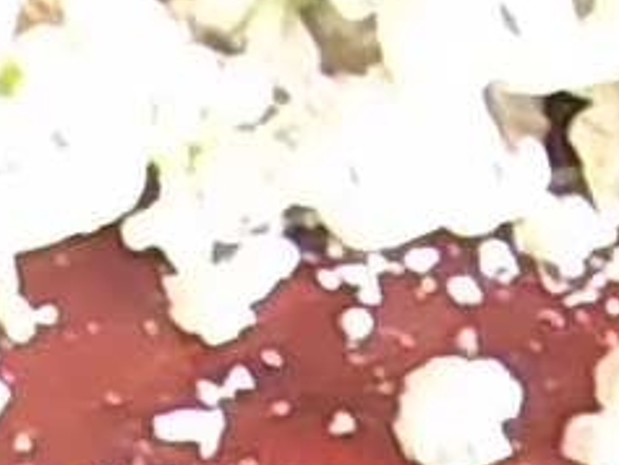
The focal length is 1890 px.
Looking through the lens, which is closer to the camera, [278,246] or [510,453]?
[510,453]

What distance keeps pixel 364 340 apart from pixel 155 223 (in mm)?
90

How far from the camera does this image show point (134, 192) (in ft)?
2.302

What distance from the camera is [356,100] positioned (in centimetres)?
68.3

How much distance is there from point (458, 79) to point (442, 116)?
0.026 metres

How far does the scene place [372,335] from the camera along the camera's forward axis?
2.264 ft

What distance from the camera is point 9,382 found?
2.219 feet

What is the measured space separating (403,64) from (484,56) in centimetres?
2.9

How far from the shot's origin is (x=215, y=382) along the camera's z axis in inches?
26.47

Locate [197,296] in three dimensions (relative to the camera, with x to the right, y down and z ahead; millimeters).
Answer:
(-41, 23, 699)

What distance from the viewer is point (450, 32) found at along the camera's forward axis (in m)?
0.665

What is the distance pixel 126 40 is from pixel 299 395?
14.6cm

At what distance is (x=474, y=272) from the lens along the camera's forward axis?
709 mm

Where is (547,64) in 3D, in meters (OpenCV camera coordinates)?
(0.085, -0.060, 0.670)

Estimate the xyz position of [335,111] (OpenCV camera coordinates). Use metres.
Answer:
(0.010, -0.045, 0.694)

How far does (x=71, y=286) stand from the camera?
703mm

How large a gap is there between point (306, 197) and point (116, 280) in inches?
3.03

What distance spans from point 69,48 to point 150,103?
0.036 metres

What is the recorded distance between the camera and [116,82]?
2.291 feet
